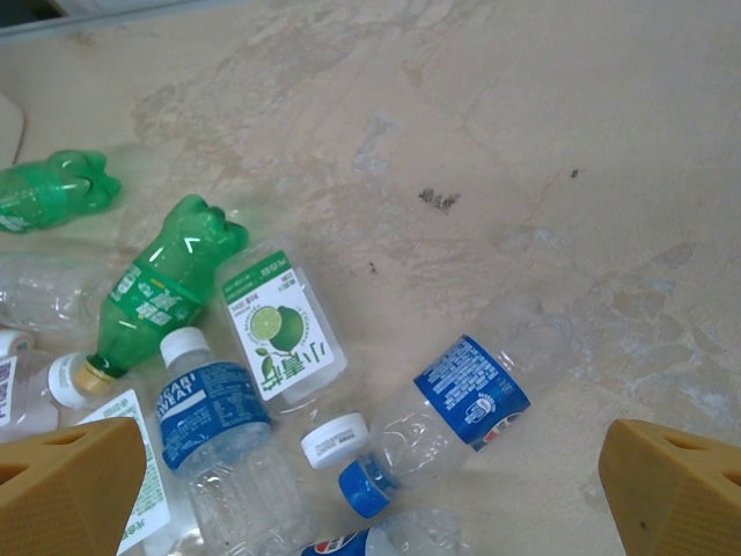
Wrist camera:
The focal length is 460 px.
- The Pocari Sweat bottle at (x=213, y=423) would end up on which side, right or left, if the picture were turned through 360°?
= left
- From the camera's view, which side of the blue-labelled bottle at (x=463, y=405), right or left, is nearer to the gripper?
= left
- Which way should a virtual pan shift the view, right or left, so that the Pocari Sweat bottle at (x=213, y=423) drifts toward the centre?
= left
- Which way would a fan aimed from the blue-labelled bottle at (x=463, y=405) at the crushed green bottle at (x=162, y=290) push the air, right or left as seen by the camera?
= left
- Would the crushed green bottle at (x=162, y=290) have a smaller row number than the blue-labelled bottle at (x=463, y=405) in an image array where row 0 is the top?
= yes
